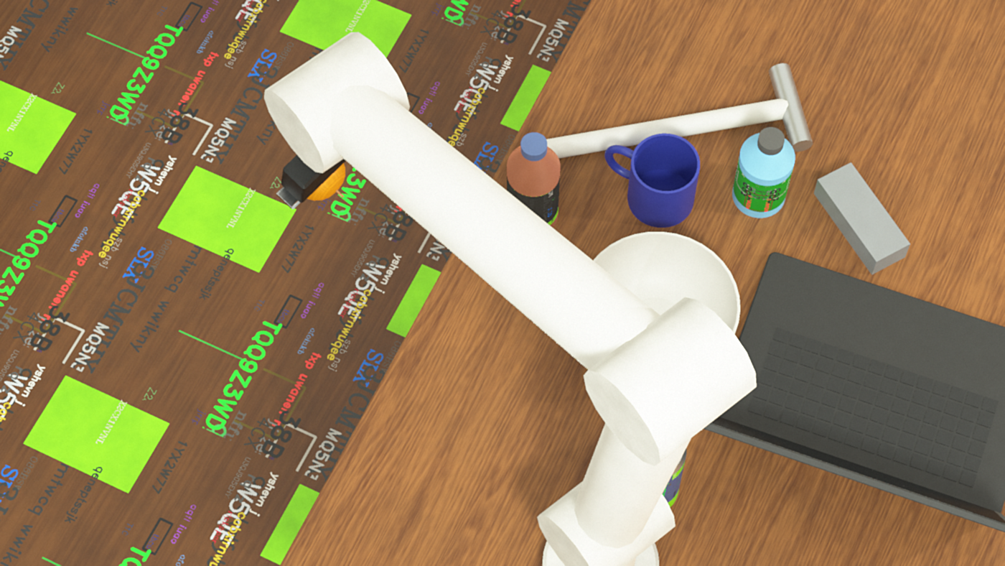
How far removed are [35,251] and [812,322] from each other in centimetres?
129.4

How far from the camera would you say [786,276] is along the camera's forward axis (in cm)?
244.7

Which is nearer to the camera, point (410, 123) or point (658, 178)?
point (410, 123)

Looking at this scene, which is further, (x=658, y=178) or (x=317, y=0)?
(x=317, y=0)

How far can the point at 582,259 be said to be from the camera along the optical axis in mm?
1792

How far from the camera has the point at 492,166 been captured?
10.548 feet

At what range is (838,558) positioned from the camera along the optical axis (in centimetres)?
230.9

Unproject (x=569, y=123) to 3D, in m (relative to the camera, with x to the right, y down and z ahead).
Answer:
(0.082, -0.195, 2.552)

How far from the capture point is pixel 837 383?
7.830 ft

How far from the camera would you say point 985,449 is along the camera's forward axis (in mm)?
2352

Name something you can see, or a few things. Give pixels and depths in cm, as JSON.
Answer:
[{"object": "hammer", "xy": [703, 122], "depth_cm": 252.4}, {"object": "bottle", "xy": [535, 177], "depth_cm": 236.8}]

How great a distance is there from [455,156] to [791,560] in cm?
68.5

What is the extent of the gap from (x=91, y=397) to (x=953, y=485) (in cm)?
131.5

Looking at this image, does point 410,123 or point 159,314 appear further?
point 159,314

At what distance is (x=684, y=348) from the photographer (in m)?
1.685

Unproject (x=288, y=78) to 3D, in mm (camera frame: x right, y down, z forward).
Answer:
(-206, -196, 2005)

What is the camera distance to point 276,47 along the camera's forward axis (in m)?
3.309

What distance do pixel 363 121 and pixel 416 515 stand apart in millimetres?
557
